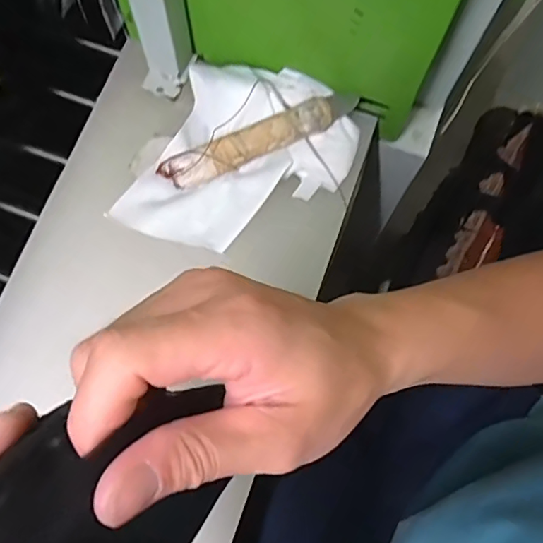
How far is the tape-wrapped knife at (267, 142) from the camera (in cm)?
45.1
